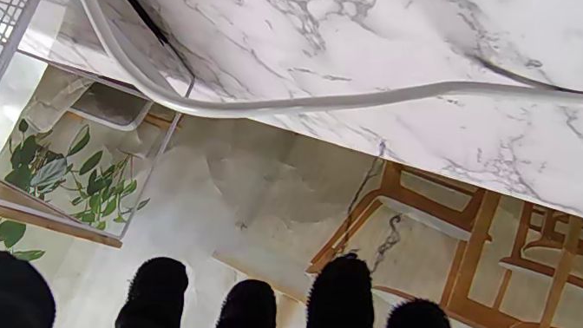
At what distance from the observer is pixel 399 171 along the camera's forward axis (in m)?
0.718

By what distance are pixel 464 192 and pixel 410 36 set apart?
47.3cm

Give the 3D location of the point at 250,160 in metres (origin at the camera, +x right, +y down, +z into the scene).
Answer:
(-0.067, -0.005, 0.756)

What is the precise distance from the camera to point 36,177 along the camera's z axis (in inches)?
33.25

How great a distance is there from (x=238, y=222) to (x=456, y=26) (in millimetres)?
515

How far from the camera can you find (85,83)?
0.902m

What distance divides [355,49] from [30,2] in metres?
0.202

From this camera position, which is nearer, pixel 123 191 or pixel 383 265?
pixel 383 265

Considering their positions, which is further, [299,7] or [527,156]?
[527,156]

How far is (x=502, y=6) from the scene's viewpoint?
0.221 m

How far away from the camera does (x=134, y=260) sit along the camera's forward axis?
0.718 meters

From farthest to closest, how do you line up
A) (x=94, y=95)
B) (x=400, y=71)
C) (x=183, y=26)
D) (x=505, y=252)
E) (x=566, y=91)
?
(x=94, y=95)
(x=505, y=252)
(x=183, y=26)
(x=400, y=71)
(x=566, y=91)

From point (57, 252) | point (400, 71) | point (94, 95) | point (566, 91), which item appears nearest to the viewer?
point (566, 91)

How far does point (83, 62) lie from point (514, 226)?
1.947 feet

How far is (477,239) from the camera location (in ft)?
2.158

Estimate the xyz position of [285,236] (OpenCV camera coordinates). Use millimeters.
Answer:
(-10, 106, 692)

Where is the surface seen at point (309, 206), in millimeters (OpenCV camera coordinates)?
(23, 63, 709)

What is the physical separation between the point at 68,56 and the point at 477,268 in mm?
595

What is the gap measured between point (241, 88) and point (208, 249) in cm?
33.0

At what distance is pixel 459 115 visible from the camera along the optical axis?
0.327 meters

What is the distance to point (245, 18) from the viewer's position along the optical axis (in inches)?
12.48

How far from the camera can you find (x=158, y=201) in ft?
2.477
